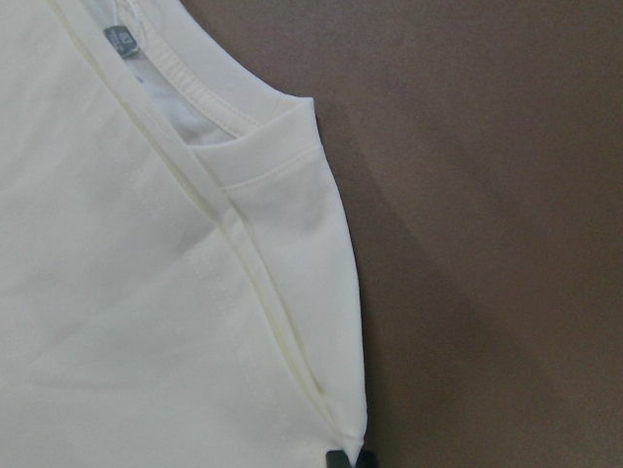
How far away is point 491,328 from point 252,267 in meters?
0.101

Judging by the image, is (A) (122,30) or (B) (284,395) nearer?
(B) (284,395)

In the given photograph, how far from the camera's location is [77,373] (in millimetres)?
207

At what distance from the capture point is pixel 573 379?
17.9 centimetres

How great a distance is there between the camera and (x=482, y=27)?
0.633 ft

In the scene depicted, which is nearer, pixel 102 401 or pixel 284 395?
pixel 284 395

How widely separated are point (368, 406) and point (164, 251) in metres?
0.111

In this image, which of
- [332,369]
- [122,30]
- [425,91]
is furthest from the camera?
[122,30]

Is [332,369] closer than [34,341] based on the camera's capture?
Yes

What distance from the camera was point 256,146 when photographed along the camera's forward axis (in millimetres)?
195

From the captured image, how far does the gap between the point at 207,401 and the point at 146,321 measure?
0.147 ft

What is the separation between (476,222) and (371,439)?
0.100 meters

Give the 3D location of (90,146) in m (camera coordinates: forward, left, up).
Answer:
(0.215, 0.104, 0.041)

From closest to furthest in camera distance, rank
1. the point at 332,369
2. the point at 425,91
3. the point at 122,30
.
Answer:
the point at 332,369, the point at 425,91, the point at 122,30

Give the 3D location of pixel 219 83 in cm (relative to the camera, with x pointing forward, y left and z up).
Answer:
(20.7, 4.2, 6.9)

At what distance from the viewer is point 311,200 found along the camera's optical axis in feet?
0.624

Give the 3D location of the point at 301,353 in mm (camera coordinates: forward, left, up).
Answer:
(175, 4, -46)

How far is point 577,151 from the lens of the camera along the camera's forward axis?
7.26 inches

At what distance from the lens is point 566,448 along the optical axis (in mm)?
178

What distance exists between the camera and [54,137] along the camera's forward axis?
21.9 cm

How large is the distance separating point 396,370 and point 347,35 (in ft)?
0.478

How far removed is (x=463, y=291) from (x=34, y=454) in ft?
0.672

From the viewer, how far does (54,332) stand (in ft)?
0.690
